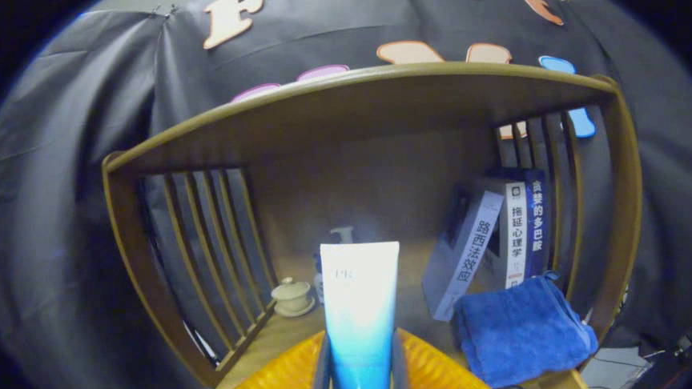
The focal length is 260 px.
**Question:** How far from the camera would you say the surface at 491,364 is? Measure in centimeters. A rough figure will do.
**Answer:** 20 cm

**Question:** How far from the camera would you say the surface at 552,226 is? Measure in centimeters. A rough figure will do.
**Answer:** 30 cm

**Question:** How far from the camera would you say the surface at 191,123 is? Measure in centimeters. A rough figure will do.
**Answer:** 20 cm

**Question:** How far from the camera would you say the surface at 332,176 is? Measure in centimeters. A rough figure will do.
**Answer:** 54 cm

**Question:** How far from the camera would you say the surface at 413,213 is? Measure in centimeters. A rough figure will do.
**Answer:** 52 cm

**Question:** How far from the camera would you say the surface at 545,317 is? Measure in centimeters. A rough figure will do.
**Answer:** 23 cm

